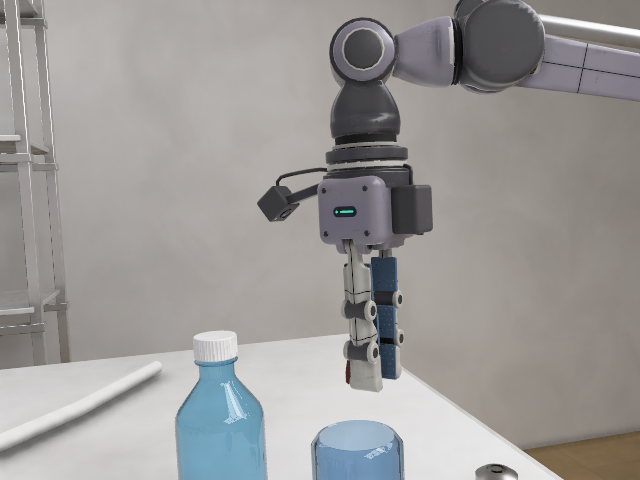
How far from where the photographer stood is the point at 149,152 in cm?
220.1

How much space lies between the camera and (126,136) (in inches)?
85.79

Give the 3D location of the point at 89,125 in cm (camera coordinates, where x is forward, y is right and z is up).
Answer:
(214.7, -83.4, 41.4)

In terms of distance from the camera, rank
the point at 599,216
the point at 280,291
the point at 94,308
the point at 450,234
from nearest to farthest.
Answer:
the point at 94,308, the point at 280,291, the point at 450,234, the point at 599,216

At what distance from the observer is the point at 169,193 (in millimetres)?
2226

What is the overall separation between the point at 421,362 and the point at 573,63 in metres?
2.16

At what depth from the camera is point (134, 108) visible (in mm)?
2180

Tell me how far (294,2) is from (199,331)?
132.2cm

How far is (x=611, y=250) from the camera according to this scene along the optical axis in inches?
106.25

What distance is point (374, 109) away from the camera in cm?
43.8

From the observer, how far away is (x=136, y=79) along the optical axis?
217.7cm

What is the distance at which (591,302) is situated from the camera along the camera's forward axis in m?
2.69

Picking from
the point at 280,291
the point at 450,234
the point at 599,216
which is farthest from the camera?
the point at 599,216

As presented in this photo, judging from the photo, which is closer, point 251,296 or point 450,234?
point 251,296

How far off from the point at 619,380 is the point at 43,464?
8.878 feet

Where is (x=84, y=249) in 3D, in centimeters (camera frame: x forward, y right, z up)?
(216.5, -85.9, -3.5)

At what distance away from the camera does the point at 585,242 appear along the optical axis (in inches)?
104.89

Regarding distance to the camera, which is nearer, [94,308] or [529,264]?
[94,308]

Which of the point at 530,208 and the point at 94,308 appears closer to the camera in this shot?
the point at 94,308

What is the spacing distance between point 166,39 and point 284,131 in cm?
54.7

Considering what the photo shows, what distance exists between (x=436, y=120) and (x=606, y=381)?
1.44m

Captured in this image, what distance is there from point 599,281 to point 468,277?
653 millimetres

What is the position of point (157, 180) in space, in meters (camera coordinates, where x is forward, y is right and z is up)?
(2.213, -0.606, 0.222)
